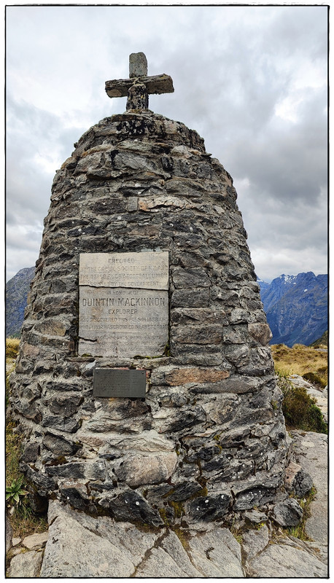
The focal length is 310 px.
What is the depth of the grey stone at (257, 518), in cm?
367.2
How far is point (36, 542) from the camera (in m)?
3.29
